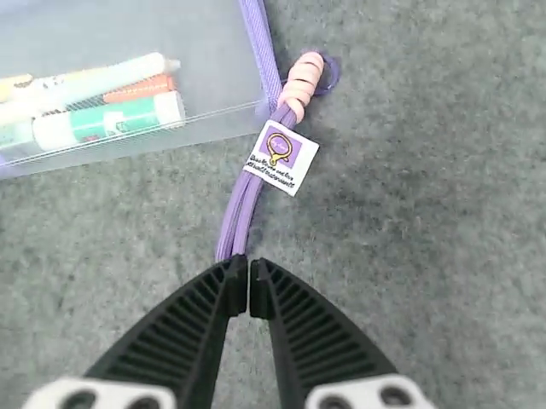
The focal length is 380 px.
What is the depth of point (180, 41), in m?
0.25
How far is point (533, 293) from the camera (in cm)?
20.7
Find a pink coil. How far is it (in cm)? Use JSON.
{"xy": [303, 77], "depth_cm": 21.8}
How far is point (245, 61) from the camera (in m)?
0.25
